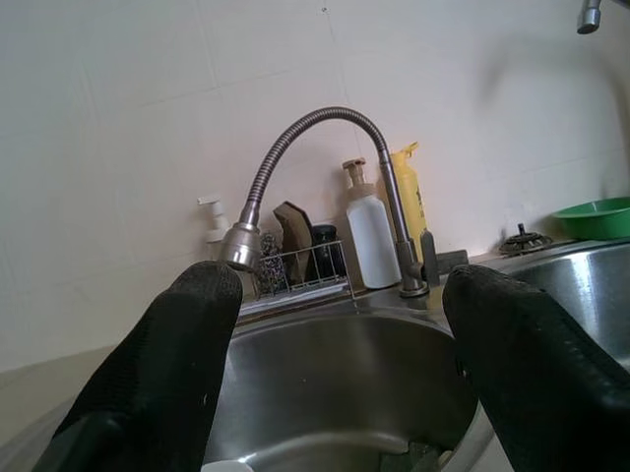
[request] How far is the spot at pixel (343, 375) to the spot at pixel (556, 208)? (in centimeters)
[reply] Approx. 44.7 centimeters.
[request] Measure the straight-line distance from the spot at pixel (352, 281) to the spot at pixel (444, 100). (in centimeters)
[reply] Approx. 32.2 centimeters.
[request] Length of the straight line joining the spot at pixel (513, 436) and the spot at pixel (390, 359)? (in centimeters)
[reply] Approx. 42.5 centimeters.
